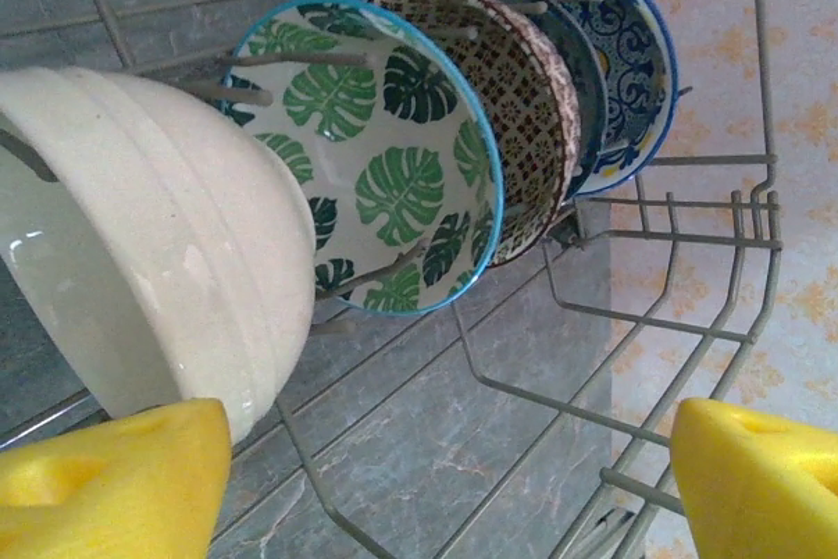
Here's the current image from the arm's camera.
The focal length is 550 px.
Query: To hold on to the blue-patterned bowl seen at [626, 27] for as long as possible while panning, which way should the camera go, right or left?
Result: Right.
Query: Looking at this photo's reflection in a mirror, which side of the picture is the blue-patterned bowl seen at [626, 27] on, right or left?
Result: Left.
